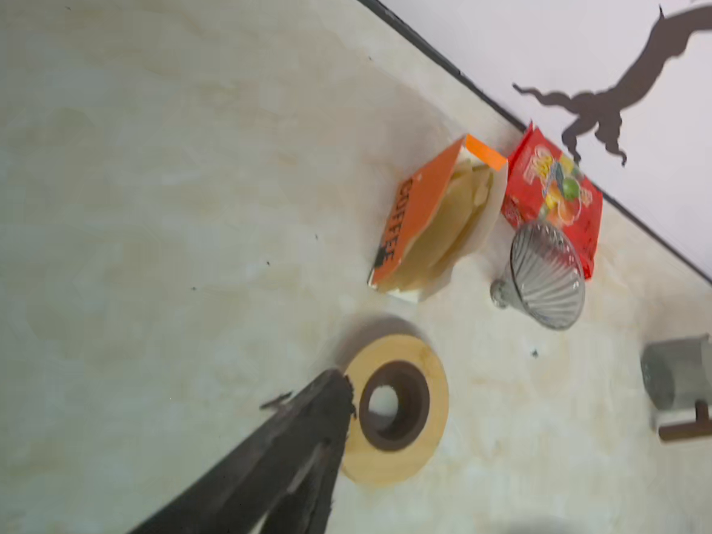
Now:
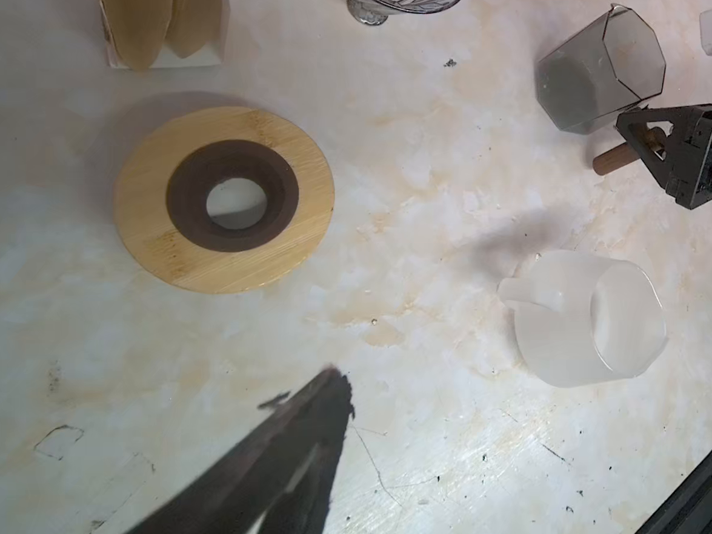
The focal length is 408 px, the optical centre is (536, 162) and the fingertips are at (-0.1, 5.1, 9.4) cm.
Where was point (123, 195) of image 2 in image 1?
[347, 377]
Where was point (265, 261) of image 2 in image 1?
[385, 467]
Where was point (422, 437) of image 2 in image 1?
out of view
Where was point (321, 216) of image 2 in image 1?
[430, 447]
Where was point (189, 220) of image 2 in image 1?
[366, 410]
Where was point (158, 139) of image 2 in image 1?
[378, 346]
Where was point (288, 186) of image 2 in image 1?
[422, 413]
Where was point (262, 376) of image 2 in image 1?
out of view
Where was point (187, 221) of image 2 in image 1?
[364, 411]
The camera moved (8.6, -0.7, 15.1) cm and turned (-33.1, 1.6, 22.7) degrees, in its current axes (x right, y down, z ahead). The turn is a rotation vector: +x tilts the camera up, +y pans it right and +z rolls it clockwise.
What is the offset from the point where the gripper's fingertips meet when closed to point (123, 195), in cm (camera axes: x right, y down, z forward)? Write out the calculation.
Match in image 1: (347, 377)
Lens distortion: small
Without the rotation = (347, 377) rotated by (33.1, -1.6, -22.7) degrees = (404, 179)
Disparity in x = 404 - 123 = 281 px
Pixels from centre = 404 - 536 = -132 px
Depth = (focal length · move right - pixels from centre · move ahead) / disparity = (408 · 8.6 - (-132) · 15.1) / 281 = (3508.8 - (-1993.2)) / 281 = 5502 / 281 = 19.6 cm
Right of the camera ≈ -20.0 cm
Down from the camera ≈ 1.5 cm
Offset = (right, down, depth) - fingertips = (-20.0, 1.5, 19.6) - (-0.1, 5.1, 9.4) = (-19.9, -3.6, 10.2) cm
Between the fingers? no
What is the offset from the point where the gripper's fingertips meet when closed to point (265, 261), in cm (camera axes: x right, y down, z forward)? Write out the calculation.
Match in image 1: (385, 467)
Lens distortion: small
Without the rotation = (385, 467) rotated by (33.1, -1.6, -22.7) degrees = (468, 221)
Disparity in x = 468 - 265 = 203 px
Pixels from centre = 468 - 536 = -68 px
Depth = (focal length · move right - pixels from centre · move ahead) / disparity = (408 · 8.6 - (-68) · 15.1) / 203 = (3508.8 - (-1026.8)) / 203 = 4535.6 / 203 = 22.3 cm
Right of the camera ≈ -14.9 cm
Down from the camera ≈ 5.1 cm
Offset = (right, down, depth) - fingertips = (-14.9, 5.1, 22.3) - (-0.1, 5.1, 9.4) = (-14.8, 0.0, 12.9) cm
Between the fingers? no
